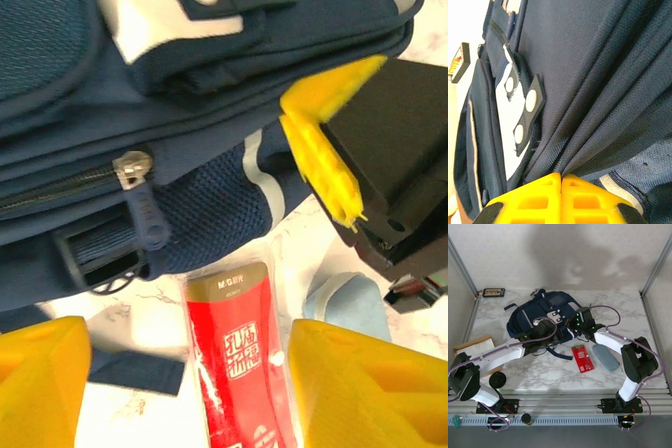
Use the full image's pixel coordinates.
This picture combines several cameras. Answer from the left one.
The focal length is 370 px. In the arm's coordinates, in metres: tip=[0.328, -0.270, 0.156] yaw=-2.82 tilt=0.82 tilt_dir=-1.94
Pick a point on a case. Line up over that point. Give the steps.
Case: pixel (347, 303)
Spot straight below the gripper: (81, 298)
Gap right in the image ≈ 0.225 m
Gap up in the image ≈ -0.020 m
Image right, in the arm's axes = (cos(yaw), sin(yaw)) = (cos(-2.82), sin(-2.82)) = (-0.949, -0.316)
Image up, in the arm's axes = (-sin(yaw), cos(yaw)) = (0.316, -0.949)
Move = gap right × image right + gap up × image up = 0.225 × (-0.949, -0.316) + (-0.020) × (0.316, -0.949) = (-0.220, -0.052) m
New position = tip + move = (0.328, -0.270) + (-0.220, -0.052) = (0.108, -0.322) m
Distance to move = √((-0.220)² + (-0.052)²) = 0.226 m
Lined up to begin with (within 0.02 m)? 0.226 ≥ 0.02, so no
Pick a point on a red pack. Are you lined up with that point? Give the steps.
Red pack: pixel (234, 364)
Spot straight below the gripper: (81, 298)
Gap right in the image ≈ 0.128 m
Gap up in the image ≈ -0.061 m
Image right, in the arm's axes = (cos(yaw), sin(yaw)) = (cos(-2.82), sin(-2.82)) = (-0.949, -0.316)
Image up, in the arm's axes = (-sin(yaw), cos(yaw)) = (0.316, -0.949)
Move = gap right × image right + gap up × image up = 0.128 × (-0.949, -0.316) + (-0.061) × (0.316, -0.949) = (-0.141, 0.017) m
New position = tip + move = (0.328, -0.270) + (-0.141, 0.017) = (0.187, -0.253) m
Distance to move = √((-0.141)² + 0.017²) = 0.142 m
Lined up (within 0.02 m)? 0.142 ≥ 0.02, so no
